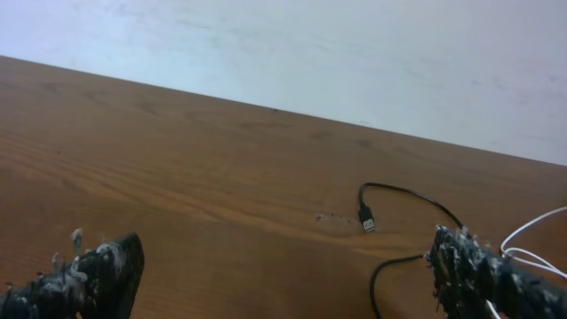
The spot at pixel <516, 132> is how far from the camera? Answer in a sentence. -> From the lens, the spot at pixel <516, 132> is about 58.3 centimetres away.
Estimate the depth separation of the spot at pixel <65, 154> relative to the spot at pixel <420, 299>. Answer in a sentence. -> Depth-wise, the spot at pixel <65, 154> exceeds the spot at pixel <420, 299> by 10.9 centimetres.
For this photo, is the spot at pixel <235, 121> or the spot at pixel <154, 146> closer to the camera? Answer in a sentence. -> Measured from the camera, the closer of the spot at pixel <235, 121> and the spot at pixel <154, 146> is the spot at pixel <154, 146>.
